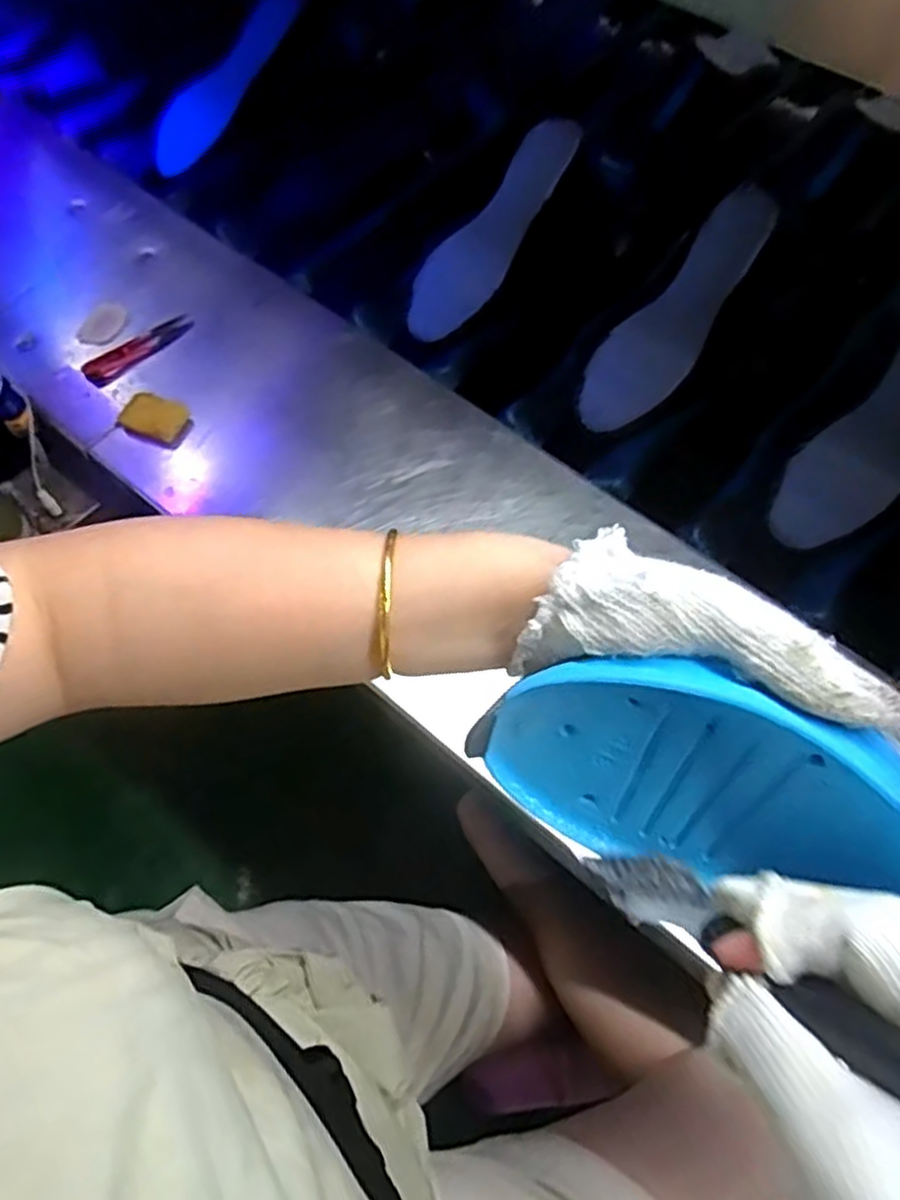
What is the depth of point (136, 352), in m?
0.678
